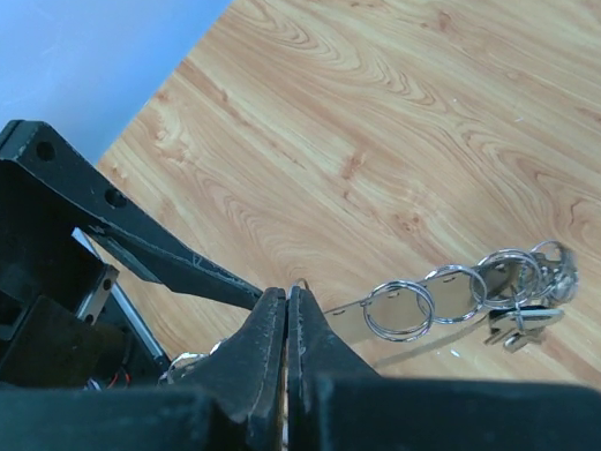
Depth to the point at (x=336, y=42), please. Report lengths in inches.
22.7
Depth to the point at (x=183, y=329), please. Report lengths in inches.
20.9
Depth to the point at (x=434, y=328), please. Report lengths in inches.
16.7
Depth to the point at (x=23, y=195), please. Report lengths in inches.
7.5
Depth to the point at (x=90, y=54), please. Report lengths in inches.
25.5
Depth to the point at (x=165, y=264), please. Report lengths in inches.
8.3
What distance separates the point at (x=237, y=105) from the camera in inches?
24.0
